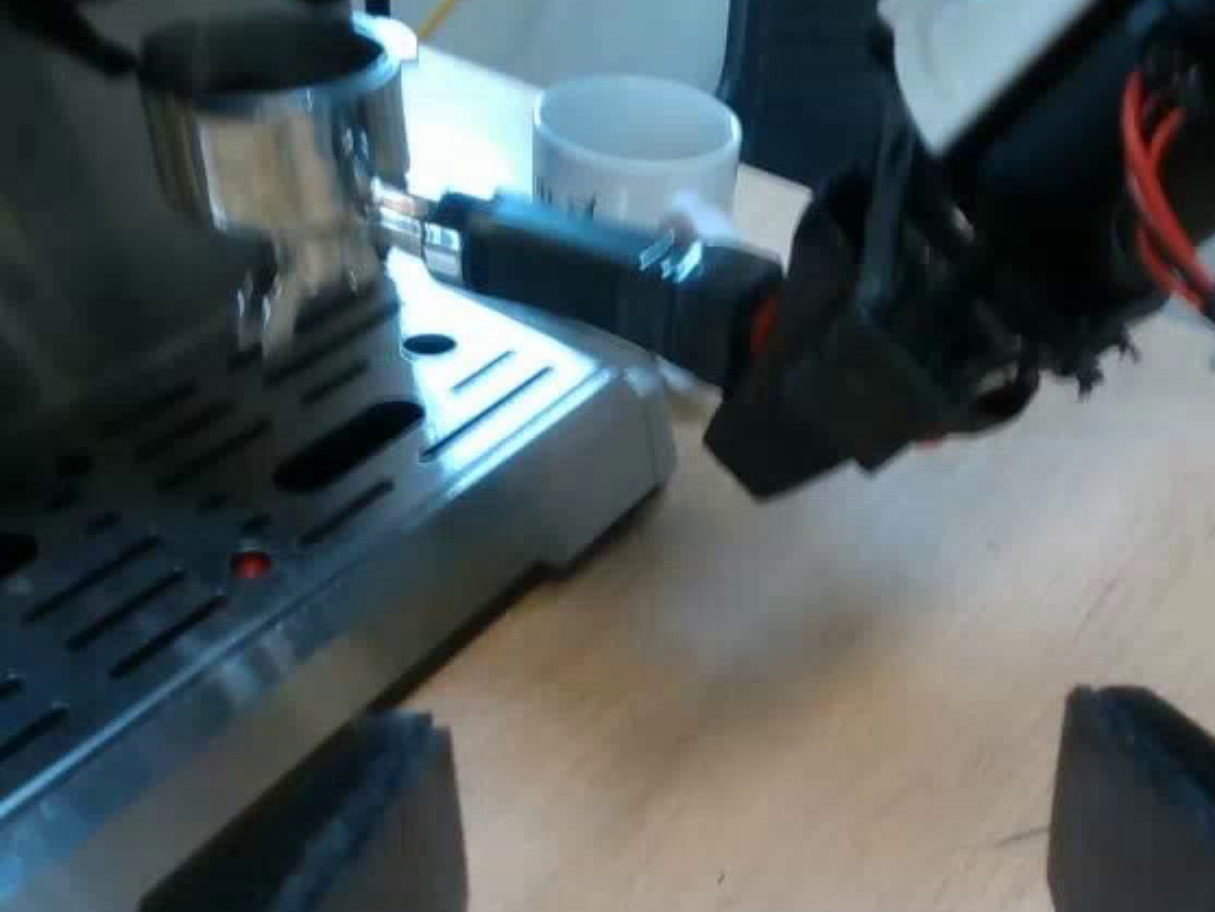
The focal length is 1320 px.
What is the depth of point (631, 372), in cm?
44.9
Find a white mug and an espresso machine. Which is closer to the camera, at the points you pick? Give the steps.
White mug: at (622, 140), depth ≈ 55.1 cm
Espresso machine: at (289, 461), depth ≈ 39.1 cm
Depths: 39.1 < 55.1
Answer: espresso machine
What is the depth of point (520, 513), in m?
0.40
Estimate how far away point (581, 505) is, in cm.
42.8
